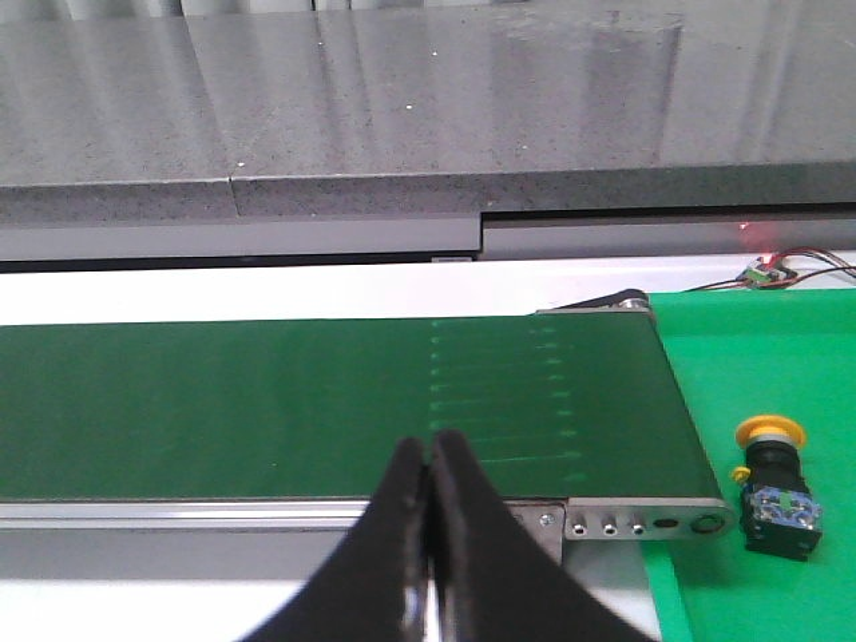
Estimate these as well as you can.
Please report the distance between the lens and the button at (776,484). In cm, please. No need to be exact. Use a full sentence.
The depth of the button at (776,484) is 37 centimetres.
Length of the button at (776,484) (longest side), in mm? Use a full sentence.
Physically, the button at (776,484) is about 82 millimetres in length.
